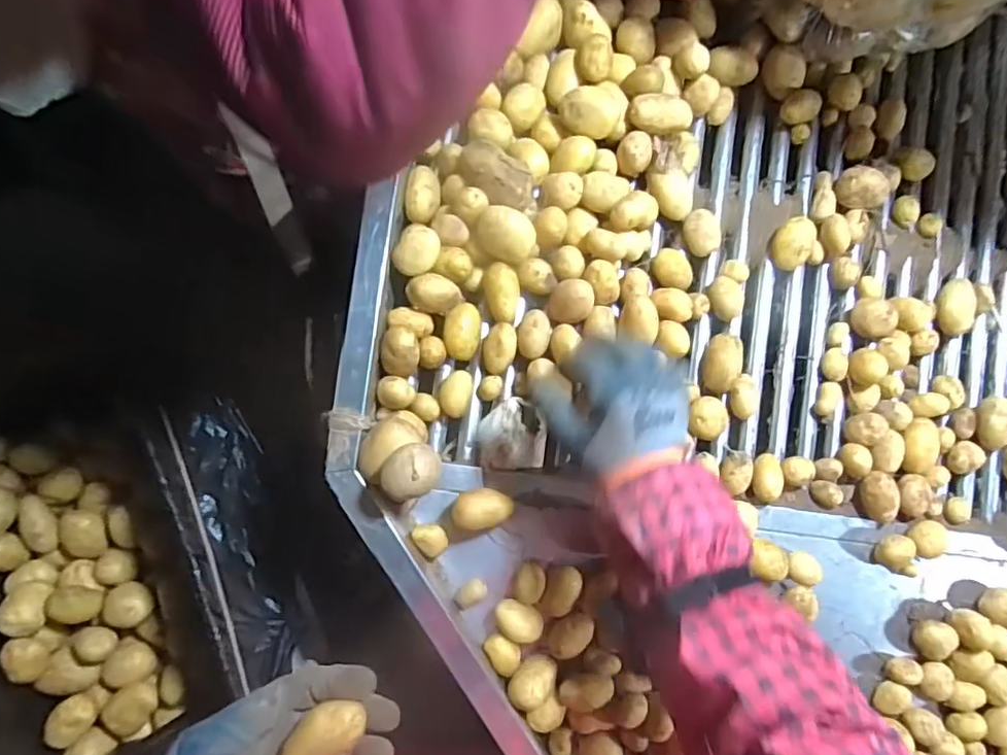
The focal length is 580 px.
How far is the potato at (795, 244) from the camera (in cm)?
59.7
